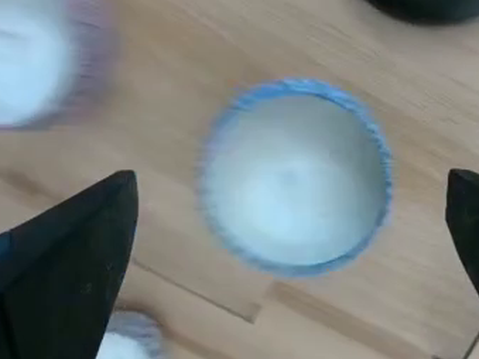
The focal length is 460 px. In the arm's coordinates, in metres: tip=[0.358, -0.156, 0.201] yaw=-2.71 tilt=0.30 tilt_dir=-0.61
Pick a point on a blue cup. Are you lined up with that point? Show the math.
Blue cup: pixel (296, 192)
Where the gripper would land: (309, 167)
Error right in the image ≈ -0.004 m
Error up in the image ≈ -0.008 m
Image right, in the arm's axes = (cos(yaw), sin(yaw)) = (cos(-2.71), sin(-2.71)) = (-0.908, -0.418)
Image up, in the arm's axes = (-sin(yaw), cos(yaw)) = (0.418, -0.908)
Move = error right × image right + error up × image up = -0.004 × (-0.908, -0.418) + (-0.008) × (0.418, -0.908) = (0.000, 0.009) m
New position = tip + move = (0.358, -0.156) + (0.000, 0.009) = (0.358, -0.147) m
Length of the move = √(0.000² + 0.009²) = 0.009 m
Lined up (within 0.02 m)? 0.009 < 0.02, so yes
